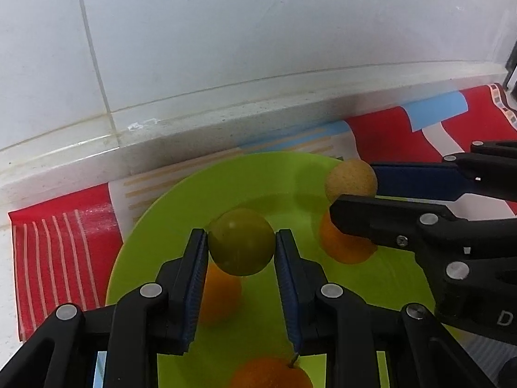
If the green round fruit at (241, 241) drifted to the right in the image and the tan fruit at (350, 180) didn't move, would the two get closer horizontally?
yes

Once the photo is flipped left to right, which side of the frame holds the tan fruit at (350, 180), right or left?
left

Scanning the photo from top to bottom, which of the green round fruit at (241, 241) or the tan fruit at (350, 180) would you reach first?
the tan fruit

